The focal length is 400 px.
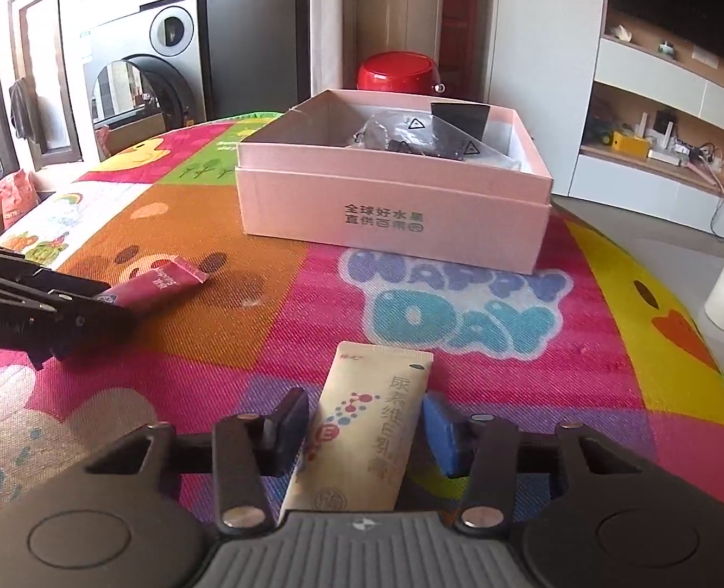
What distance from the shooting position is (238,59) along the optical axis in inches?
44.03

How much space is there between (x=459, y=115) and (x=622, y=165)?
5.221 feet

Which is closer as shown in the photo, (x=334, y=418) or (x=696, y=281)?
(x=334, y=418)

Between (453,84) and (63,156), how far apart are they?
1.874 m

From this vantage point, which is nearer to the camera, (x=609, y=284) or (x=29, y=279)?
(x=29, y=279)

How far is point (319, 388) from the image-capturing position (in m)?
0.177

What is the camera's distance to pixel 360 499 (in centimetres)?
11.0

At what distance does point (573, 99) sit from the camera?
1.360m

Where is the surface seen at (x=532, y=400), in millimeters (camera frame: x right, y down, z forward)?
(78, 49, 171)

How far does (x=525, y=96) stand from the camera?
1417 millimetres

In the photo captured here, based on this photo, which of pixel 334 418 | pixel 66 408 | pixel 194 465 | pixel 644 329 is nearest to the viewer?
pixel 194 465

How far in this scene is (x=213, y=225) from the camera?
0.955 ft

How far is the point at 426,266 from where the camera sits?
0.253 meters

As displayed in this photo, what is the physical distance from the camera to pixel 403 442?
0.420 ft

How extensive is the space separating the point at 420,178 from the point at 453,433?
16.8 cm

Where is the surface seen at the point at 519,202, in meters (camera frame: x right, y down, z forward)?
(0.091, -0.053, 0.218)

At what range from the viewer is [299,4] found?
981 millimetres

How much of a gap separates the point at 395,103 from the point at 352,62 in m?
0.989

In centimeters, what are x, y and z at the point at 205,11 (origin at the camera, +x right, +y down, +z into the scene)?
(-51.2, -92.7, 101.3)

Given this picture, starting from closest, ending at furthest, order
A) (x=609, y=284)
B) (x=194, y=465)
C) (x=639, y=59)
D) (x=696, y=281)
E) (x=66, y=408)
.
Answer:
1. (x=194, y=465)
2. (x=66, y=408)
3. (x=609, y=284)
4. (x=696, y=281)
5. (x=639, y=59)

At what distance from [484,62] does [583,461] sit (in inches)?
68.07

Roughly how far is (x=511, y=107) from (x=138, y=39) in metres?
1.463

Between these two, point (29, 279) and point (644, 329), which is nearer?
point (29, 279)
